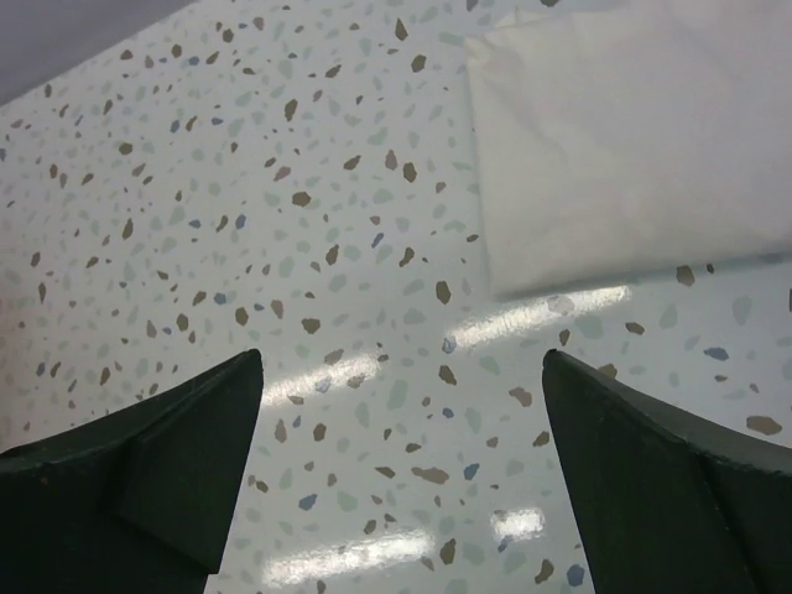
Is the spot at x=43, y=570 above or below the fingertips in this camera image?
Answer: below
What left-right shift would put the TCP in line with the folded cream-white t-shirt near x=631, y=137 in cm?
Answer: 17 centimetres to the right
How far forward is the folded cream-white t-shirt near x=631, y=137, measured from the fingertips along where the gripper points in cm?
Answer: approximately 24 centimetres
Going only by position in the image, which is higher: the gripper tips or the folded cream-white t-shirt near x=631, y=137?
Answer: the folded cream-white t-shirt near x=631, y=137
